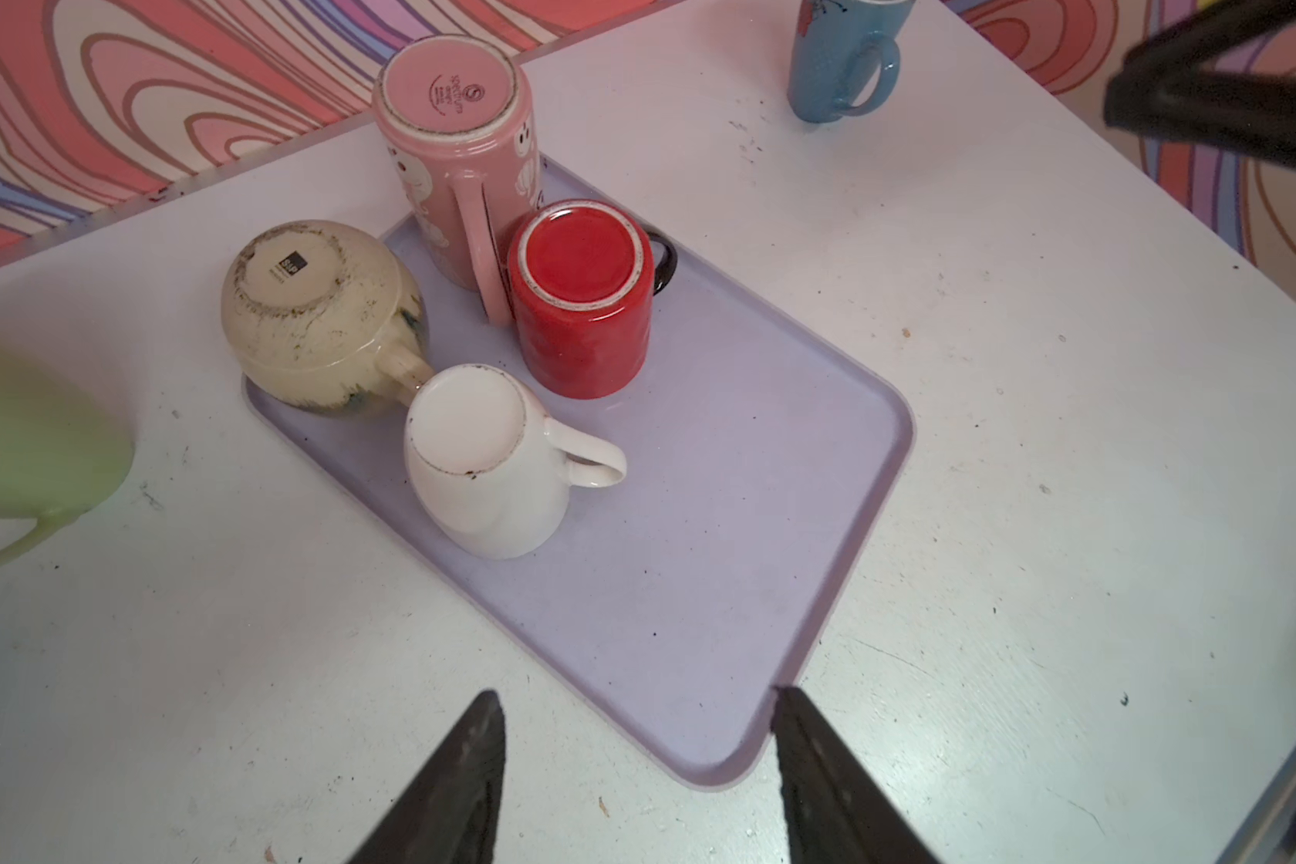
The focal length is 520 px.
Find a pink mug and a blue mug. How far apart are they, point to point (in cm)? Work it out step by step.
Pink mug: pixel (453, 96), depth ≈ 28.5 cm
Blue mug: pixel (854, 5), depth ≈ 36.9 cm
Difference in the image plane ≈ 27.9 cm
Depth difference = 36.9 − 28.5 = 8.4 cm
Straight-line distance = √(difference in the image plane² + depth difference²) = √(27.9² + 8.4²) = 29.1 cm
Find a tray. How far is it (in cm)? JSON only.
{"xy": [679, 591], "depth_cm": 31.0}
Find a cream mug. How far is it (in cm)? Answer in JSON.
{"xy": [319, 305], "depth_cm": 26.0}
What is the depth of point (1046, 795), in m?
0.289
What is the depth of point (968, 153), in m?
0.467
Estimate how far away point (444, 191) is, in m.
0.291
